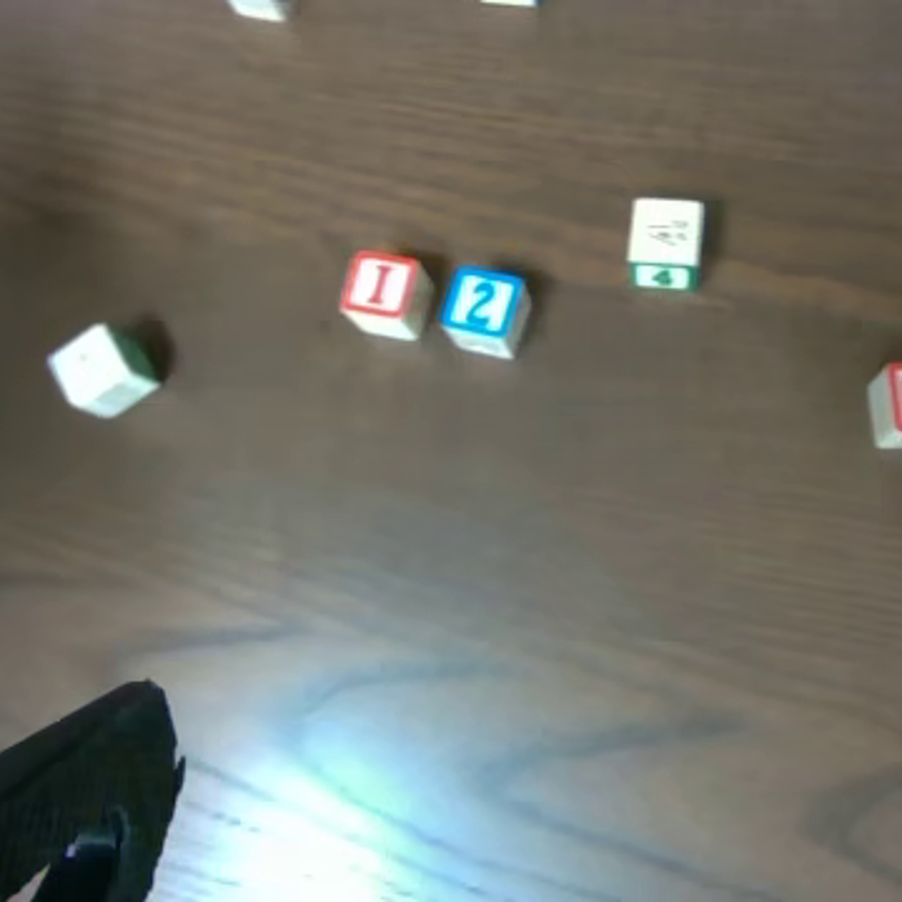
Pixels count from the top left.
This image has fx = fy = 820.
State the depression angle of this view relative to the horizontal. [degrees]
roughly 72°
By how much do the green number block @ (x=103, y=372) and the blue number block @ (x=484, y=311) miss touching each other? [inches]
roughly 5.8 in
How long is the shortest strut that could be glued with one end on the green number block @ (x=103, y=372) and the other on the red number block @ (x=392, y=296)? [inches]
roughly 4.1 in
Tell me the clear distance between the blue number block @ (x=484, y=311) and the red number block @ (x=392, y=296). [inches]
roughly 0.6 in
